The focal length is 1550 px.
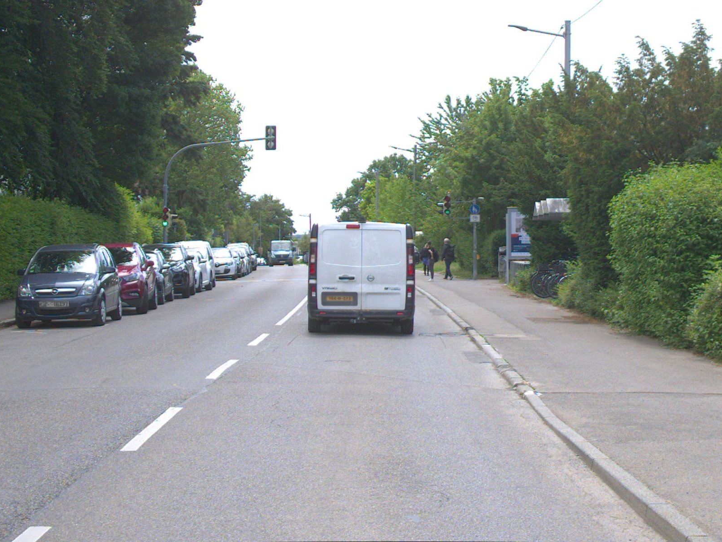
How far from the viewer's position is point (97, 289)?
2966 centimetres

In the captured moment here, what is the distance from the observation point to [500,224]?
70117mm

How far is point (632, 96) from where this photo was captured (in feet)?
102

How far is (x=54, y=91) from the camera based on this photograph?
4960 centimetres

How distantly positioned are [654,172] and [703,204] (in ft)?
24.4

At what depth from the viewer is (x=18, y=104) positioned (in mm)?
42987

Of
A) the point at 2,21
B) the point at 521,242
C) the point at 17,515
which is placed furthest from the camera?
the point at 521,242

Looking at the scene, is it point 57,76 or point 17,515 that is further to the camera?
point 57,76

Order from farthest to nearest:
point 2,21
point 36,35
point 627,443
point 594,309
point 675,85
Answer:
point 36,35
point 2,21
point 594,309
point 675,85
point 627,443

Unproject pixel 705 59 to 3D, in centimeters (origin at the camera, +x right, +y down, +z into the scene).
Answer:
(673, -410, 3007)

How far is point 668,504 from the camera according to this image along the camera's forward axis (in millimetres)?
8841

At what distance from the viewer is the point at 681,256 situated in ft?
76.2

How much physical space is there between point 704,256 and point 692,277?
1.16 feet

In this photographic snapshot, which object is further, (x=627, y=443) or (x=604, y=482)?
(x=627, y=443)

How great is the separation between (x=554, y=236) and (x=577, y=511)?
39.2m

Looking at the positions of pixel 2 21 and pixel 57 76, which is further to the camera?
pixel 57 76

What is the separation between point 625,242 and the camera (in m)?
27.1

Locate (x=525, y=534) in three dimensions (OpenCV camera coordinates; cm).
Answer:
(89, 142, 837)

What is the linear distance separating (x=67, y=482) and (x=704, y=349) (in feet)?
47.0

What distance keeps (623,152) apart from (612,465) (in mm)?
20715

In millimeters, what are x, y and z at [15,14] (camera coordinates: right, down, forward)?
(-10471, -7718, 46955)

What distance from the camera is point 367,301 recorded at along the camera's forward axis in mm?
25487

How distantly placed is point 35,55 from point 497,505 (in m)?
42.3
